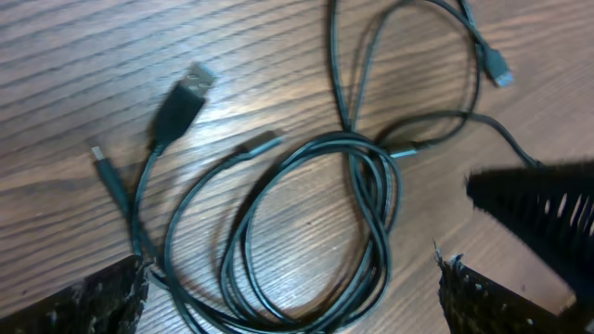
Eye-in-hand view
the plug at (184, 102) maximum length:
0.052 metres.
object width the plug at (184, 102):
0.016 metres.
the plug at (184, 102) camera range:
0.146 metres.
